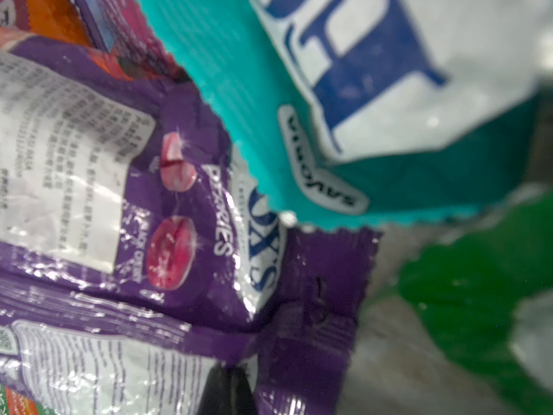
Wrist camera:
> Does moving the teal packet near [365, 62] a short way to the left in the image take it farther from the purple packet near [72, 232]?
A. yes B. no
B
> The arm nudges the purple packet near [72, 232] directly toward the teal packet near [365, 62]. In which image direction does the purple packet near [72, 232] move, right or left?
A. left B. right
B
> Suppose a depth-based mist overlay is applied to the picture. Which of the purple packet near [72, 232] or the teal packet near [365, 62] would be hidden more by the mist?
A. the purple packet B. the teal packet
A
